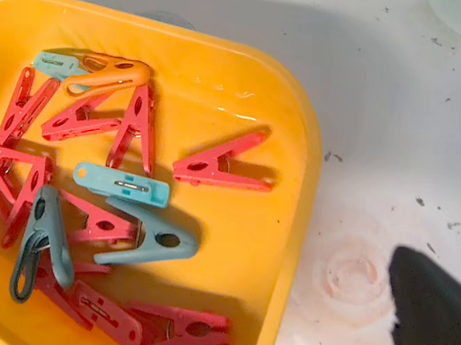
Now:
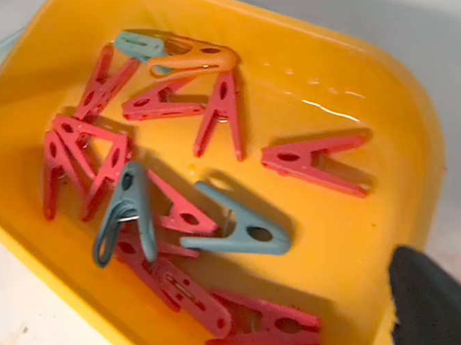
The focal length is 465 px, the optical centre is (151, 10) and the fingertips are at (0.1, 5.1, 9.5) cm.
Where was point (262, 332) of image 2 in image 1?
[175, 339]
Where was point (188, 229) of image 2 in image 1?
[105, 237]
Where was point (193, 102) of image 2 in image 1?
[111, 117]
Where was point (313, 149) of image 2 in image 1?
[219, 154]
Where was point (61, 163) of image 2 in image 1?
out of view
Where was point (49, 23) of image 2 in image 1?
out of view
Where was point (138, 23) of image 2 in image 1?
[56, 42]
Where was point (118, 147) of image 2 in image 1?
[37, 170]
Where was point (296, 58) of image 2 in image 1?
[203, 68]
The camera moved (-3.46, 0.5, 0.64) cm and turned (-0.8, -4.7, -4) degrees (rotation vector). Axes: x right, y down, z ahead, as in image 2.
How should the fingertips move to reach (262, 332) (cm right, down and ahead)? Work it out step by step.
Match in image 1: (175, 339)
Lens distortion: small
Corrected for the turn = (175, 339) rotated by (0.8, 4.7, 4) degrees = (190, 333)
Shift in x = 190 - 262 = -72 px
Pixels from centre = 190 - 151 = 39 px
Depth = (focal length * move right - pixels from centre * move ahead) / shift = (465 * (-3.46) - 39 * 0.64) / (-72) = (-1608.9 - 24.96) / (-72) = -1633.86 / (-72) = 22.7 cm
Right of the camera ~ 5.4 cm
Down from the camera ~ 14.6 cm
From the fingertips = (right, down, depth) - fingertips = (5.4, 14.6, 22.7) - (0.1, 5.1, 9.5) = (5.3, 9.5, 13.2) cm
Would the fingertips close on that exact spot? no
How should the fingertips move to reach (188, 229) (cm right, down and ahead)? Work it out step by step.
Match in image 1: (105, 237)
Lens distortion: small
Corrected for the turn = (105, 237) rotated by (0.8, 4.7, 4) degrees = (128, 225)
Shift in x = 128 - 188 = -60 px
Pixels from centre = 128 - 151 = -23 px
Depth = (focal length * move right - pixels from centre * move ahead) / shift = (465 * (-3.46) - (-23) * 0.64) / (-60) = (-1608.9 - (-14.72)) / (-60) = -1594.18 / (-60) = 26.6 cm
Right of the camera ~ 2.1 cm
Down from the camera ~ 11.7 cm
From the fingertips = (right, down, depth) - fingertips = (2.1, 11.7, 26.6) - (0.1, 5.1, 9.5) = (2.0, 6.6, 17.1) cm
Would the fingertips close on that exact spot? no
